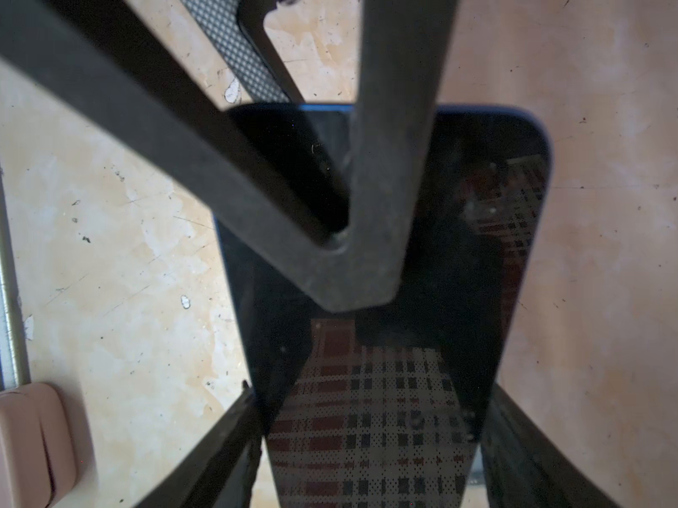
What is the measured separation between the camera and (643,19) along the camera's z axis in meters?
0.14

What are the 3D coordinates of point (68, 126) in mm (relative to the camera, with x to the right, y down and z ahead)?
(-168, -76, 198)

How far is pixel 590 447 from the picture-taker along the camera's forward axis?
15.2 cm

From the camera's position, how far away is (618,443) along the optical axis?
150 mm

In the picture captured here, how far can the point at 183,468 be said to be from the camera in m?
0.07

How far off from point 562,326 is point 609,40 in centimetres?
16.1

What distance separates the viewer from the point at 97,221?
19.6 centimetres

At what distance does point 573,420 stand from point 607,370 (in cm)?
3.4

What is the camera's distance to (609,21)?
0.15 meters

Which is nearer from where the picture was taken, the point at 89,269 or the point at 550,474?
the point at 550,474

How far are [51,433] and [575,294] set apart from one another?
1.042 feet

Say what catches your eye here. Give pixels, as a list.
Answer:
- phone [465, 263]

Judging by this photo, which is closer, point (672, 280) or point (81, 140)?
point (672, 280)

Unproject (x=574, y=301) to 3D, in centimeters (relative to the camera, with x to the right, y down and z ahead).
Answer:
(13.8, 2.6, 15.3)

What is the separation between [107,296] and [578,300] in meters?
0.29

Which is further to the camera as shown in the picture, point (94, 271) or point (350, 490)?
point (94, 271)

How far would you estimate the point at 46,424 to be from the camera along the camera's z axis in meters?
0.19

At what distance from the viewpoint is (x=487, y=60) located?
0.16m
